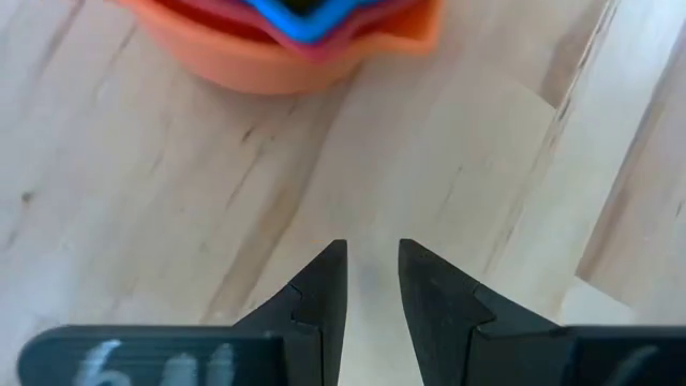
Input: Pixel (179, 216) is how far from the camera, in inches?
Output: 4.2
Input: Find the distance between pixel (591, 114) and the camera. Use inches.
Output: 5.9
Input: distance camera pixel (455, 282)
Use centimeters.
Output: 7.6
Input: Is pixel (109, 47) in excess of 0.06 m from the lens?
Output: Yes
